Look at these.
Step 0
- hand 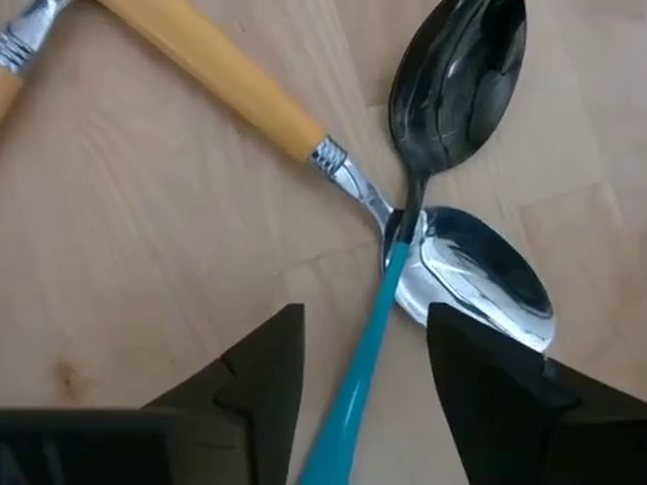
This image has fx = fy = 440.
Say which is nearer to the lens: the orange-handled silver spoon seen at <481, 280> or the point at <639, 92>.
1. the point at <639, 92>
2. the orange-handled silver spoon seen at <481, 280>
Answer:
2
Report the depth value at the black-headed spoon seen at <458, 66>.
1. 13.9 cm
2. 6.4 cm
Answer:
1
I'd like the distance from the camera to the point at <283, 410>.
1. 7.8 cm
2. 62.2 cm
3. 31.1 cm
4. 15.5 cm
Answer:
1
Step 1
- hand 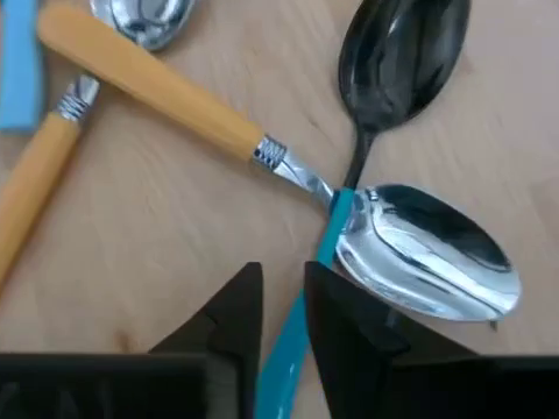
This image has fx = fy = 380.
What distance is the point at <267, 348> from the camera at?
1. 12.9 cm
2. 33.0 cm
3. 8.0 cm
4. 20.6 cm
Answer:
1
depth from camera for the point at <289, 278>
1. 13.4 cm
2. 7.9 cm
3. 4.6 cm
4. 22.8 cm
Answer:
1
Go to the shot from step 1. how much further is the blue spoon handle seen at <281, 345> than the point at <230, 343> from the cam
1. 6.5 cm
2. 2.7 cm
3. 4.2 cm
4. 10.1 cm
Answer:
1
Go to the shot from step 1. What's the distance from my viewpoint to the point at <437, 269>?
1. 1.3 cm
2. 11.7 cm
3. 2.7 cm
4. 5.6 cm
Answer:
2
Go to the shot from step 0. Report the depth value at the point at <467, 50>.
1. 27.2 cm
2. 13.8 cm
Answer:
2
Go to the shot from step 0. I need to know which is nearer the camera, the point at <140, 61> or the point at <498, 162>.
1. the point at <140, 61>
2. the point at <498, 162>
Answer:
1
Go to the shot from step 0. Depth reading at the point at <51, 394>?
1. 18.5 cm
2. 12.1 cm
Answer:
2
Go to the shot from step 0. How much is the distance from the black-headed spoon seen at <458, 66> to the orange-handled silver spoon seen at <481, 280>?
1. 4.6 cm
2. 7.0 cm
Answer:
2
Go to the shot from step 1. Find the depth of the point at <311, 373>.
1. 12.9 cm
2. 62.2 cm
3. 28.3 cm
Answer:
1
